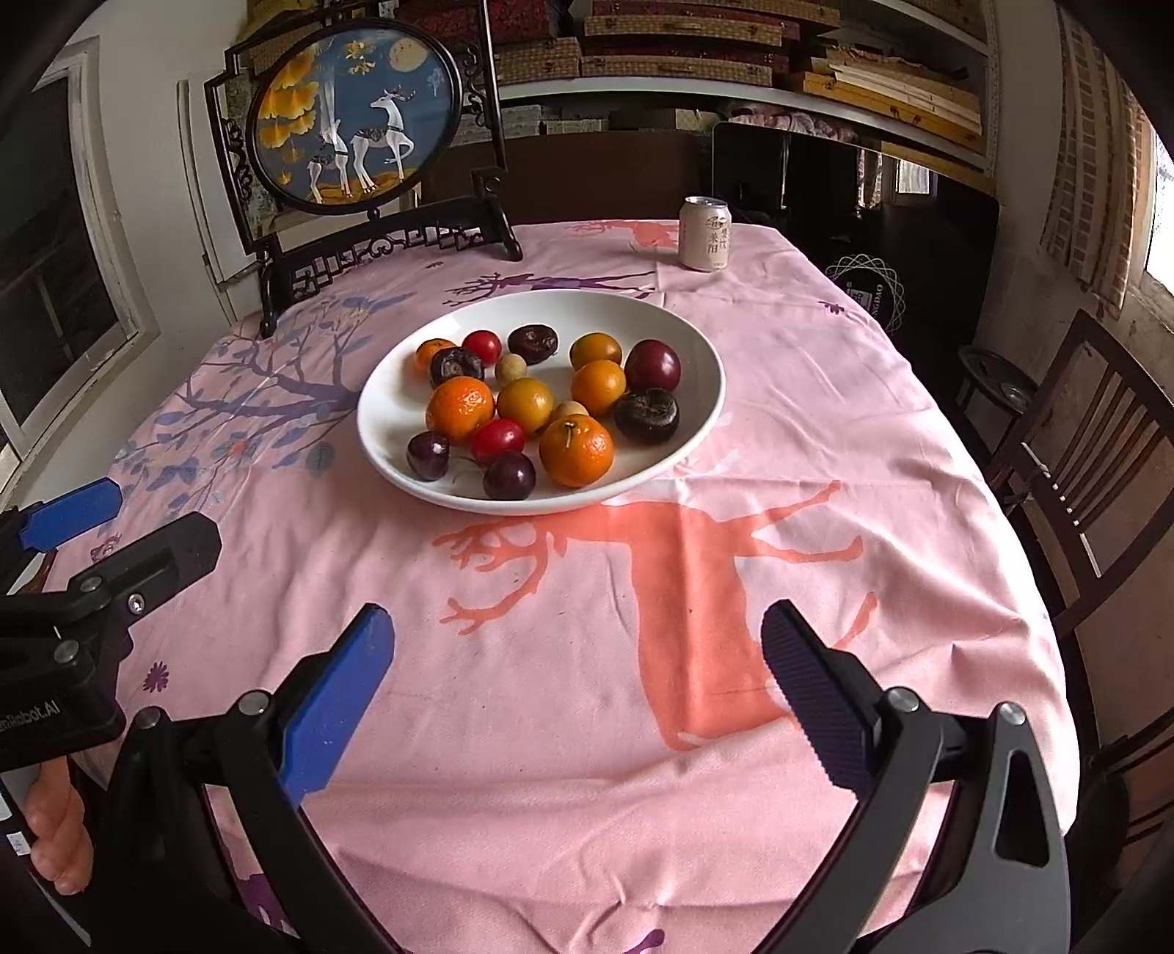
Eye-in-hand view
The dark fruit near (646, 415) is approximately 3.9 cm in width.
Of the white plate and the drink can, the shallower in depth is the white plate.
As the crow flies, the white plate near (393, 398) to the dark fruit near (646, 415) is 18.9 cm.
